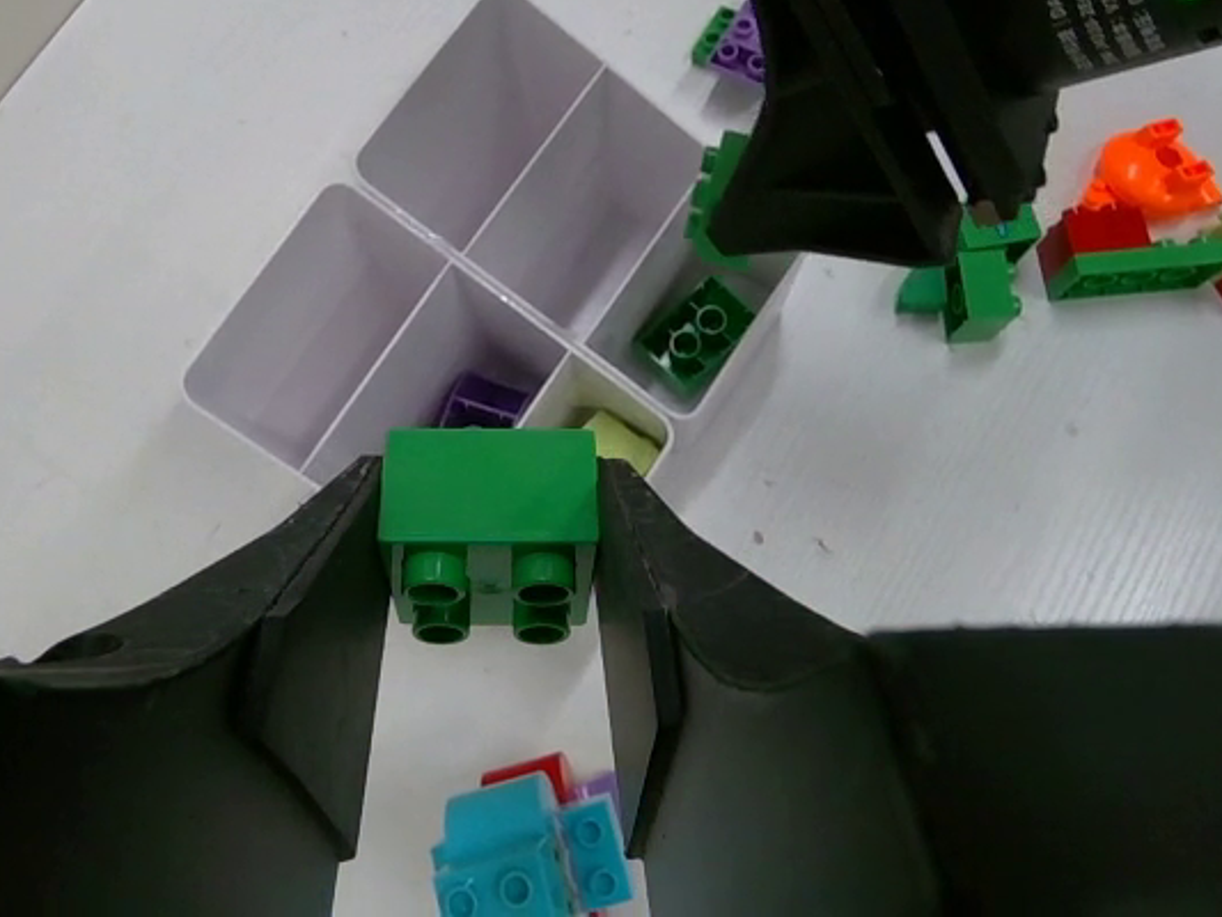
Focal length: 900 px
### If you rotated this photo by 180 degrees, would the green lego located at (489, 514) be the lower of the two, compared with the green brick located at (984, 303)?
No.

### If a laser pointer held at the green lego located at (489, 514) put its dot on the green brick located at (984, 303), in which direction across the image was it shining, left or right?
Right.

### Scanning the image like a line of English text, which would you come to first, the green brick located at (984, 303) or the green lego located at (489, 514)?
The green lego.

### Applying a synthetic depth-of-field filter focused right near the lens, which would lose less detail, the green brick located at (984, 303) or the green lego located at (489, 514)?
The green lego.

